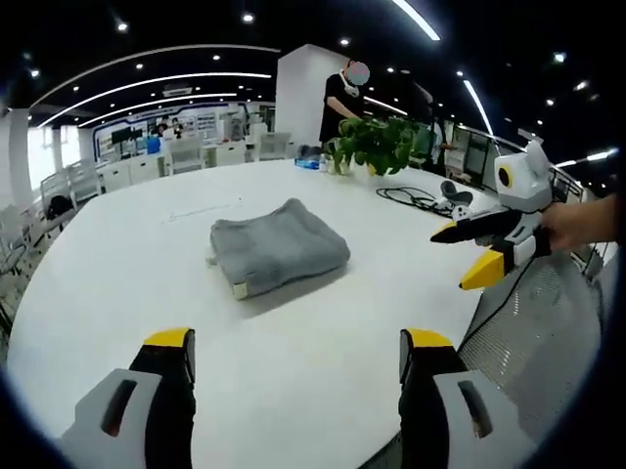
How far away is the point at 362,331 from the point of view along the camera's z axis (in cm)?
21.9

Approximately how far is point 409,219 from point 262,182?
517 millimetres

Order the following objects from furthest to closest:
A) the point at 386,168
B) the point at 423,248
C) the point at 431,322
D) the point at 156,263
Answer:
the point at 386,168
the point at 423,248
the point at 156,263
the point at 431,322

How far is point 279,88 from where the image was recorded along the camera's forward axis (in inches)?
128.51

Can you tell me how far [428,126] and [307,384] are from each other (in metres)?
2.203

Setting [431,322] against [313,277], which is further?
[313,277]

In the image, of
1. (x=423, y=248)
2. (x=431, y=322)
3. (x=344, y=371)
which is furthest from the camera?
(x=423, y=248)

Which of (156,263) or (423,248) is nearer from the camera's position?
(156,263)

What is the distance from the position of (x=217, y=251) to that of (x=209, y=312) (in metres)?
0.090

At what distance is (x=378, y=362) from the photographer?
18.1 cm

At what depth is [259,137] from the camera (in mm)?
2604

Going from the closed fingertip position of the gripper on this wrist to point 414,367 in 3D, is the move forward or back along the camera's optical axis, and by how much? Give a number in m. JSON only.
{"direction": "back", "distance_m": 0.055}

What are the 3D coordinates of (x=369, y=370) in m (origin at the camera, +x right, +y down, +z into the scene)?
(0.064, 0.136, 0.174)

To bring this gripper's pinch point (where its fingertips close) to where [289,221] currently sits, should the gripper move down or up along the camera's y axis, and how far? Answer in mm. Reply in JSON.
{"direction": "up", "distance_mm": 79}

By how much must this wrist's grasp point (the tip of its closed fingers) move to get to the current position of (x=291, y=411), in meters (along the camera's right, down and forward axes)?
(-0.010, 0.102, 0.010)

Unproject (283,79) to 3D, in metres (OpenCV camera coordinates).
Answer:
(-0.446, -3.032, 3.109)

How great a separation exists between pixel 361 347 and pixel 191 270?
0.871 feet

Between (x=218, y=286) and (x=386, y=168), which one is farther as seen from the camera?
(x=386, y=168)

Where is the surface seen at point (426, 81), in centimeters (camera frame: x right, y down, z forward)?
(267.6, -347.5, 301.8)

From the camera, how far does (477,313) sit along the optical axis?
23.0 centimetres

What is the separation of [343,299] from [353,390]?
0.417 feet

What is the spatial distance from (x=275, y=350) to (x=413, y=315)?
18.3 cm

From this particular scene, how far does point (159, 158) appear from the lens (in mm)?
2011

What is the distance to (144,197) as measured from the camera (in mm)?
578

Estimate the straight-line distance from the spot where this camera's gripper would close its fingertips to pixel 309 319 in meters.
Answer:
0.117

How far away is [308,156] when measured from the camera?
3.288ft

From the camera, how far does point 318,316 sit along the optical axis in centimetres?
23.9
